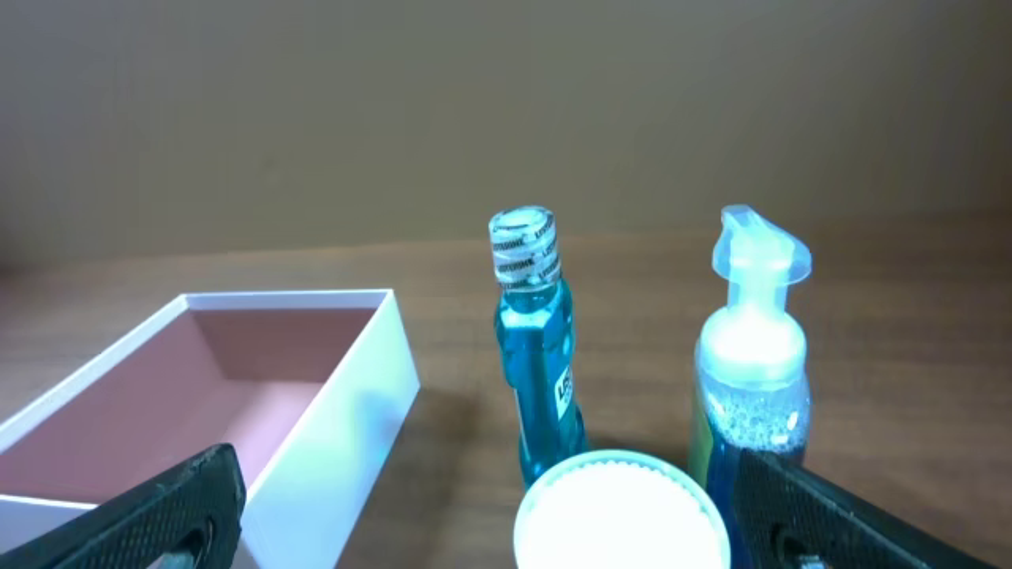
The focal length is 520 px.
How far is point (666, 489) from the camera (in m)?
0.209
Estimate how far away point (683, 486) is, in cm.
20.9
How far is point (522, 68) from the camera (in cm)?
54.3
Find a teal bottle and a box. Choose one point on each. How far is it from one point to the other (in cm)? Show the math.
Teal bottle: pixel (535, 334), depth ≈ 23.4 cm
Box: pixel (272, 372), depth ≈ 44.2 cm
Difference in the image plane ≈ 21.9 cm
Depth difference = 44.2 - 23.4 = 20.8 cm
Straight-line distance = √(difference in the image plane² + depth difference²) = √(21.9² + 20.8²) = 30.2 cm
